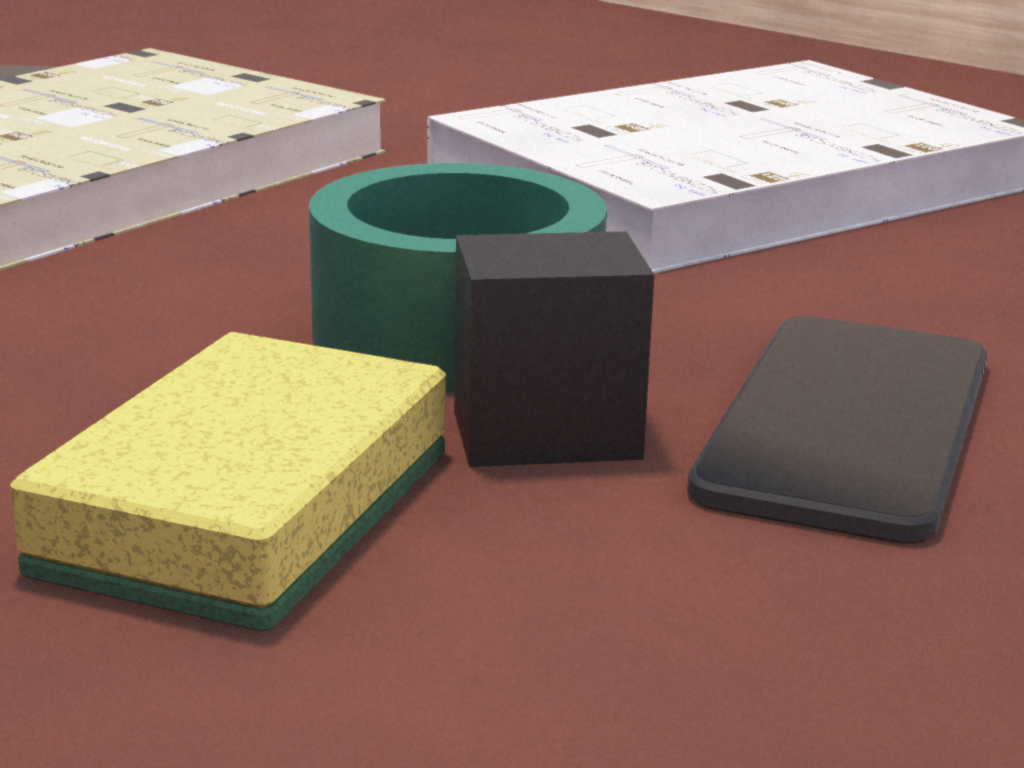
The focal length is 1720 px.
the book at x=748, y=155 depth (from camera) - 732 mm
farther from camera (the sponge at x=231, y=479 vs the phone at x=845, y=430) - the phone
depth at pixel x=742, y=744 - 383 mm
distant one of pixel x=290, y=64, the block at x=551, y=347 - pixel x=290, y=64
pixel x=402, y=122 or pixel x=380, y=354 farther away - pixel x=402, y=122
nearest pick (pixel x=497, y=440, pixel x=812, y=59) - pixel x=497, y=440
